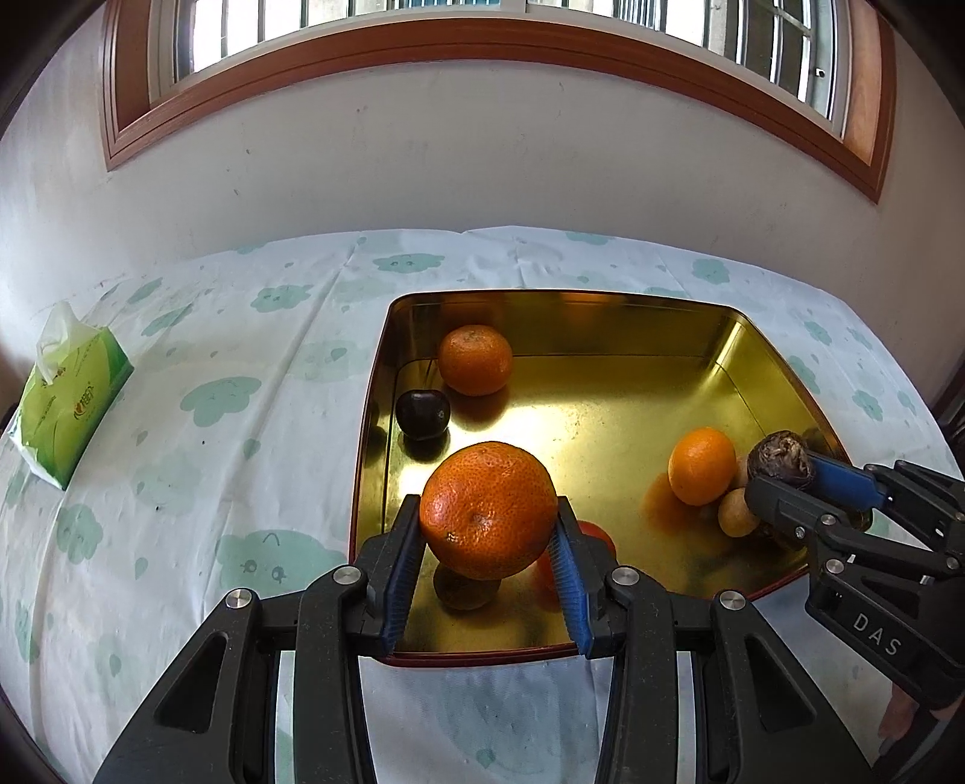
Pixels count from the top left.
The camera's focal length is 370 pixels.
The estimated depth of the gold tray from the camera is twenty-three centimetres.
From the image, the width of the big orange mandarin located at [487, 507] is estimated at four centimetres.
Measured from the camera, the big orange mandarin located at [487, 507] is ten centimetres away.
